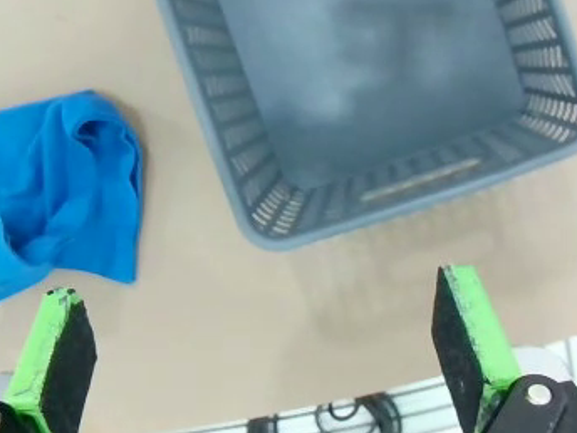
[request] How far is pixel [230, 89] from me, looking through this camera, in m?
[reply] 0.413 meters.
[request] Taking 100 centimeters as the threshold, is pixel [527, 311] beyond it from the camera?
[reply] No.
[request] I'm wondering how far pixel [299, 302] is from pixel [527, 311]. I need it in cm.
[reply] 19.1 centimeters.
